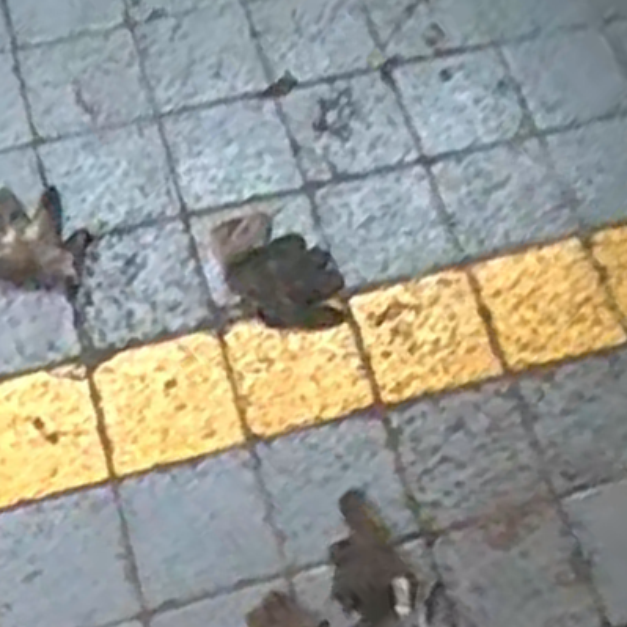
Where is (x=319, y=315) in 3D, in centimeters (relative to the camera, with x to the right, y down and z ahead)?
(0.8, 0.2, 145.5)

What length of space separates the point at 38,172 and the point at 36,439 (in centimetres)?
36.6

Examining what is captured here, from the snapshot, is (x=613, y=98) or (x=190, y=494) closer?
(x=190, y=494)

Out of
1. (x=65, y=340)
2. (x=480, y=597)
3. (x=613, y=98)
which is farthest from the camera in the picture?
(x=613, y=98)

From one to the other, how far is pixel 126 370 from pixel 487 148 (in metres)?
0.541

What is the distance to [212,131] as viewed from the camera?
159.3 centimetres

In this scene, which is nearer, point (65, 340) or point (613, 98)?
point (65, 340)

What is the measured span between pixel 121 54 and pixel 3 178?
23.6 cm

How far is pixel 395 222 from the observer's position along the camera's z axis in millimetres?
1515

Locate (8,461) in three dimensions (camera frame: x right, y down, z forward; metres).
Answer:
(-0.339, 0.165, 1.367)

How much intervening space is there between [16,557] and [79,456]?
0.422ft

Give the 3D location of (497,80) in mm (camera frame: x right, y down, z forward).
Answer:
(244, -308, 1615)

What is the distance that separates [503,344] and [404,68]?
1.415 ft

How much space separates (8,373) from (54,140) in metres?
0.326

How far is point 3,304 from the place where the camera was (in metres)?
1.446

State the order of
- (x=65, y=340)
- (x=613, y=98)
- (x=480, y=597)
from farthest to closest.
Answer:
(x=613, y=98)
(x=65, y=340)
(x=480, y=597)

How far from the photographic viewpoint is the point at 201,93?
64.03 inches

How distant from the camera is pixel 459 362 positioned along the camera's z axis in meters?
1.424

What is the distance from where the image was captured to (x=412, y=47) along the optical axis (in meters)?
1.652

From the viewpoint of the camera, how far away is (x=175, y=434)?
4.526 feet

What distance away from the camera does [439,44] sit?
5.437ft

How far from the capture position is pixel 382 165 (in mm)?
1558
